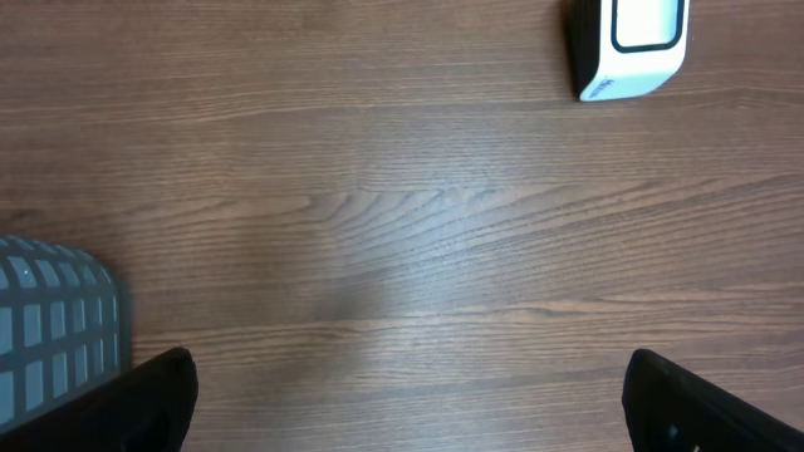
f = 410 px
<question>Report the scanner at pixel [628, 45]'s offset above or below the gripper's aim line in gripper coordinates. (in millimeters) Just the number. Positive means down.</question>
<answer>-58</answer>
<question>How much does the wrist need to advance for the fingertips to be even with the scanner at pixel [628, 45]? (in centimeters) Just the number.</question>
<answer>34.3</answer>
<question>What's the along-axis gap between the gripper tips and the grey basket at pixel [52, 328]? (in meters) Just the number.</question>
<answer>0.137</answer>
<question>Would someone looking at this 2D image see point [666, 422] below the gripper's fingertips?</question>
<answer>yes</answer>
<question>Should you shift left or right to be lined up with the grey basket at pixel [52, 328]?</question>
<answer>left</answer>
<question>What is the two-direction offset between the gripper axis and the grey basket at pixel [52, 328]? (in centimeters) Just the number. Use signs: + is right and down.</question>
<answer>(-23.0, 10.4)</answer>
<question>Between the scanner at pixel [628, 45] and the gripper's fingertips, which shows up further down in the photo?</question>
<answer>the gripper's fingertips</answer>
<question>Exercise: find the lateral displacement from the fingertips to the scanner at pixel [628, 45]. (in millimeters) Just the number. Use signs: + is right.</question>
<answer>210</answer>
